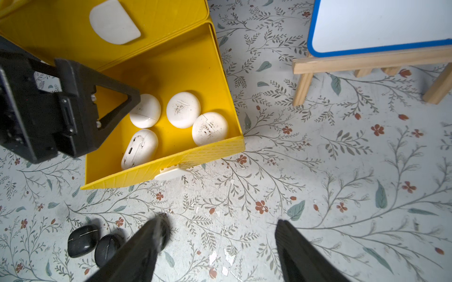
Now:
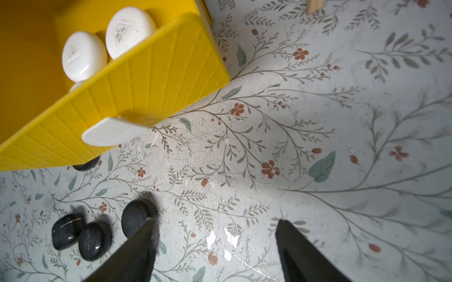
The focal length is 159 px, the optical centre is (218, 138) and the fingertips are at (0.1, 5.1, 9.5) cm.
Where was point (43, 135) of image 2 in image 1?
[133, 174]
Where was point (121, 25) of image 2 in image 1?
[180, 103]
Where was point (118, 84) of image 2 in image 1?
[191, 154]
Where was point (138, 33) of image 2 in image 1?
[191, 111]
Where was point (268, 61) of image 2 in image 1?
[265, 130]
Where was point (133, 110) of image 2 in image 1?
[186, 162]
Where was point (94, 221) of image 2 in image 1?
[110, 234]
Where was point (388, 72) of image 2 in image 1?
[338, 154]
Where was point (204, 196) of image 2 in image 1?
[210, 221]
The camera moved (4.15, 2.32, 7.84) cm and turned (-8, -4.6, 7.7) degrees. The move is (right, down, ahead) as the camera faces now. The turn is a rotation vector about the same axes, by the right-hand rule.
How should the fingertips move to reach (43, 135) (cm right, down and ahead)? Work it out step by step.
Same point in image 1: (133, 174)
Lens distortion: small
Corrected for the turn = (133, 174) rotated by (8, 4.6, -7.7) degrees = (154, 160)
Parallax in x = 154 - 43 = 111 px
Pixels from centre = 154 - 218 = -64 px
Depth = (focal length * move right - pixels from centre * move ahead) / parallax = (159 * 4.15 - (-64) * 7.84) / 111 = (659.85 - (-501.76)) / 111 = 1161.61 / 111 = 10.5 cm
Right of the camera = (x - centre x) * depth / focal length = (43 - 218) * 10.5 / 159 = -11.6 cm
Down from the camera = (y - centre y) * depth / focal length = (135 - 138) * 10.5 / 159 = -0.2 cm
Offset = (right, down, depth) - fingertips = (-11.6, -0.2, 10.5) - (0.1, 5.1, 9.5) = (-11.7, -5.3, 1.0) cm
Would closing now pinch that exact spot? no
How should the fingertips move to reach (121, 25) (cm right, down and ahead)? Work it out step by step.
Same point in image 1: (180, 103)
Lens distortion: small
Corrected for the turn = (180, 103) rotated by (8, 4.6, -7.7) degrees = (186, 84)
Parallax in x = 186 - 121 = 65 px
Pixels from centre = 186 - 218 = -32 px
Depth = (focal length * move right - pixels from centre * move ahead) / parallax = (159 * 4.15 - (-32) * 7.84) / 65 = (659.85 - (-250.88)) / 65 = 910.73 / 65 = 14.0 cm
Right of the camera ~ -8.6 cm
Down from the camera ~ -9.4 cm
Offset = (right, down, depth) - fingertips = (-8.6, -9.4, 14.0) - (0.1, 5.1, 9.5) = (-8.7, -14.5, 4.5) cm
Would closing now pinch that exact spot? no
